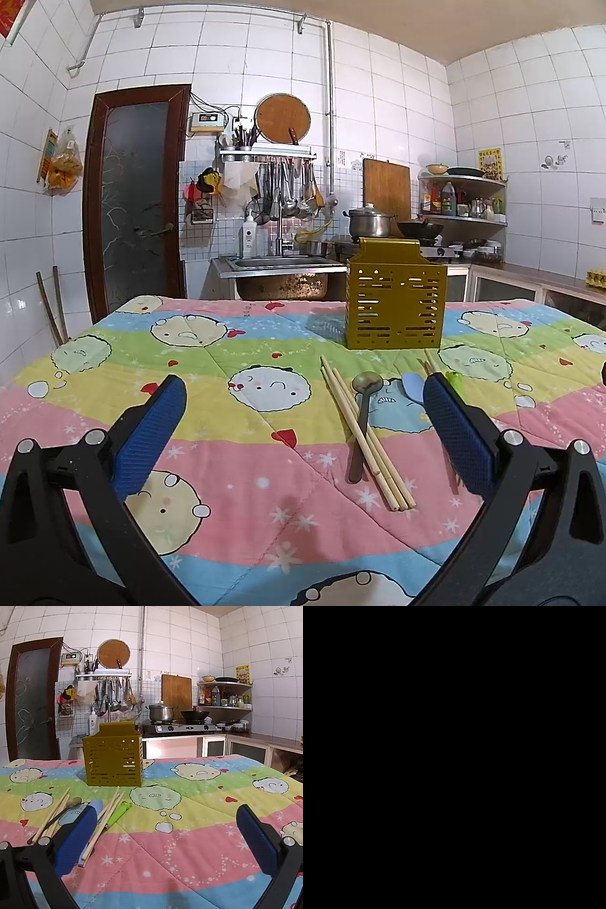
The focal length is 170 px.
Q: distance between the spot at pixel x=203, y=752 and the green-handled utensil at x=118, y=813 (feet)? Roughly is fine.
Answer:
It comes to 5 ft.
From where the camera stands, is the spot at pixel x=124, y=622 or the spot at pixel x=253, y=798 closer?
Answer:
The spot at pixel x=253, y=798 is the nearer one.
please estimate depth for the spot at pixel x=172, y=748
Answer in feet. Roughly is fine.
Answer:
The spot at pixel x=172, y=748 sits about 5 ft away.
